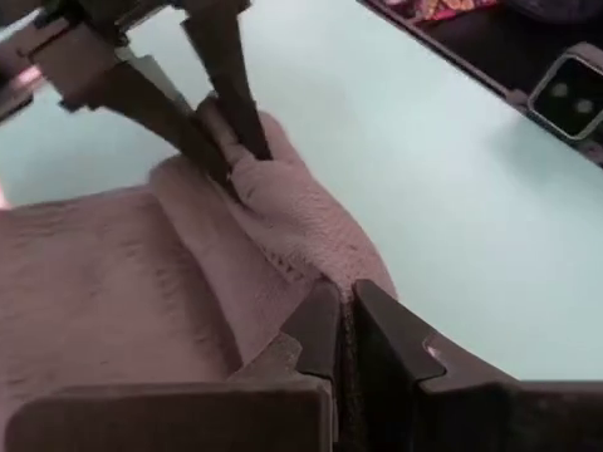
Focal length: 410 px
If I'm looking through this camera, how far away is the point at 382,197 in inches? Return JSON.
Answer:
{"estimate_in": 9.6}
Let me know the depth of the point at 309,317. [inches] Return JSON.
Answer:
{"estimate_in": 3.2}
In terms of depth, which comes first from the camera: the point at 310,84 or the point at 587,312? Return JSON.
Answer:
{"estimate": "point at 587,312"}
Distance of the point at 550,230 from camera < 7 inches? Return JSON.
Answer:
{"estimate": false}
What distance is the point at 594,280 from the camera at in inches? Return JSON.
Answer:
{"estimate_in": 9.1}
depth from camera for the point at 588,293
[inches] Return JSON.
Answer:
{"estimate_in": 8.9}
